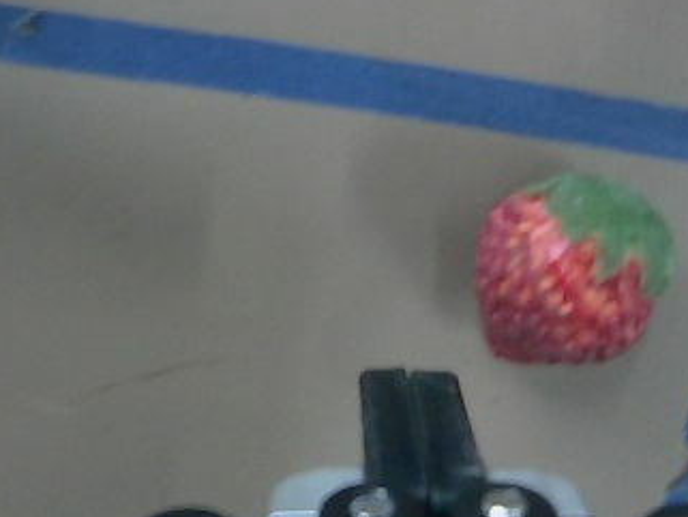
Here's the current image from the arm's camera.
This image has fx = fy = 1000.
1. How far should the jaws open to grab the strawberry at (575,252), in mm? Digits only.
34
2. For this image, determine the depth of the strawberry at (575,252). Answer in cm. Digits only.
16.5
